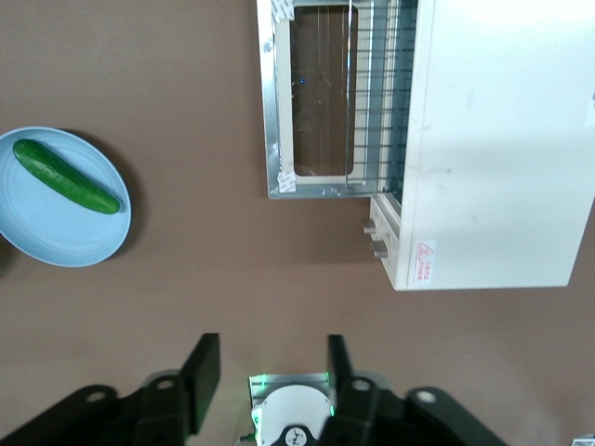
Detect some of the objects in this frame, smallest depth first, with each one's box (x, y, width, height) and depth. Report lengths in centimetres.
white toaster oven: [257, 0, 338, 290]; 34.1 cm
green cucumber: [13, 139, 107, 75]; 51.0 cm
light blue plate: [0, 127, 131, 140]; 58.1 cm

